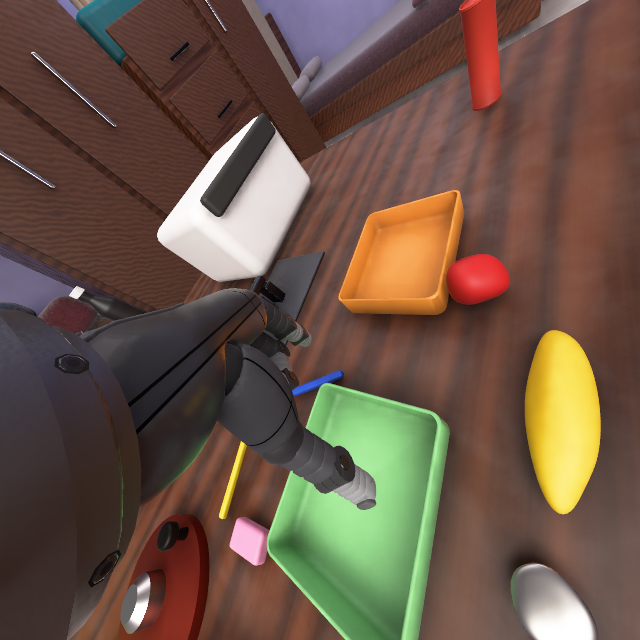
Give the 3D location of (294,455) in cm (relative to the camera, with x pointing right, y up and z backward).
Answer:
(-0.9, -5.0, -9.0)

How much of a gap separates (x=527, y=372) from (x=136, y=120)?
211.3 cm

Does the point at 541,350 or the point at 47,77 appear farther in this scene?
the point at 47,77

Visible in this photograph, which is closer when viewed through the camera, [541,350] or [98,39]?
[541,350]

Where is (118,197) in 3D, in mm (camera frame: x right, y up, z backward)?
(-1137, 691, -1363)

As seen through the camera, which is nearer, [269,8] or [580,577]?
[580,577]

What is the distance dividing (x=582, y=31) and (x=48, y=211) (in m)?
1.878

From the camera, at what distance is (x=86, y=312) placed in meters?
1.342

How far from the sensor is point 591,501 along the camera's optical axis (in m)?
0.144

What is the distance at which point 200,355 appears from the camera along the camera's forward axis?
62 millimetres

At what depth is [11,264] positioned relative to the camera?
165.8 centimetres

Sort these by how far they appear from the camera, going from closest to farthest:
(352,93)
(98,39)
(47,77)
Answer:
(47,77)
(98,39)
(352,93)

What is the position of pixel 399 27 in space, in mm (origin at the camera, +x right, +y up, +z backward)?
(618, 2275, -1879)

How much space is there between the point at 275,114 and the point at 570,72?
2.477 meters

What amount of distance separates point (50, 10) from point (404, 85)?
7.648 feet

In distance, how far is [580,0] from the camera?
152.5 cm

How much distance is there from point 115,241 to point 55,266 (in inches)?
11.34

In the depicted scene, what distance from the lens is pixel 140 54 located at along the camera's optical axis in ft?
4.635

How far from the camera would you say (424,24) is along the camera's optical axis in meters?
1.802

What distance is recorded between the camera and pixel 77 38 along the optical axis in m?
1.221

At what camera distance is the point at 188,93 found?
5.287 ft

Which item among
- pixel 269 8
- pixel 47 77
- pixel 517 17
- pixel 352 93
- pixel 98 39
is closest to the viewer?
pixel 47 77

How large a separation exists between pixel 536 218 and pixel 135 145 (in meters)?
1.971
